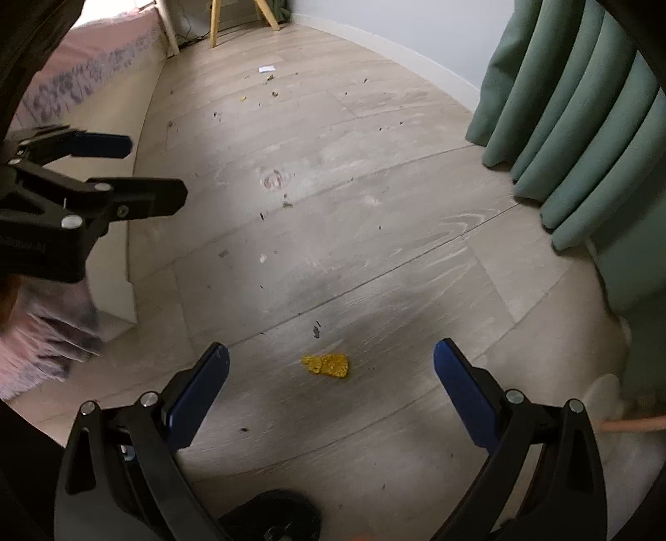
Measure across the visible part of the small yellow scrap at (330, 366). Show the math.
Physical size ≈ 5.1 cm
Edge pixels: (305, 366), (348, 366)
Size in pixels = 348 − 305 = 43 px
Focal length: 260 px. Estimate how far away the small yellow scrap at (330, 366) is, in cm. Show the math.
Distance = focal length × physical size / size in pixels = 260 × 5.1 / 43 = 30.8 cm
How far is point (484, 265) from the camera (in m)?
0.331
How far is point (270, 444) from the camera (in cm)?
25.5
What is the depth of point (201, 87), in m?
0.600
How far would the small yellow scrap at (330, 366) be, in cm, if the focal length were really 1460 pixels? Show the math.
Distance = focal length × physical size / size in pixels = 1460 × 5.1 / 43 = 173.2 cm
